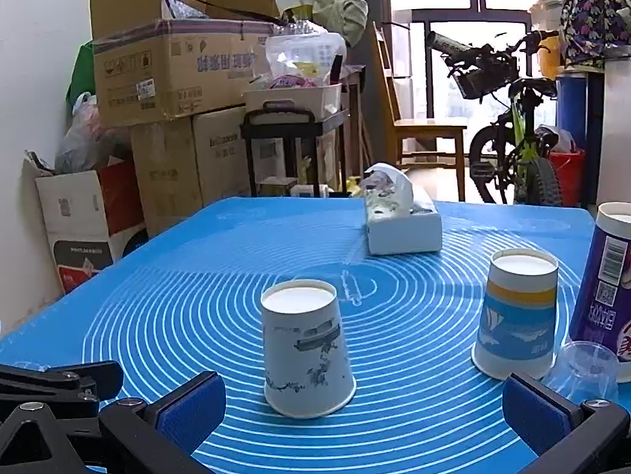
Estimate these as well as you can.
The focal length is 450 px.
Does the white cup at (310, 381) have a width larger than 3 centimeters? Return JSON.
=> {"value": true}
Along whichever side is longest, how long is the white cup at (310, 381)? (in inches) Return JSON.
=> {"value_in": 3.5}
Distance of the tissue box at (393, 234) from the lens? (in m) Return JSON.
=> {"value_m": 0.508}
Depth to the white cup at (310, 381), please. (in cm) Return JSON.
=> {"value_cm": 27.1}
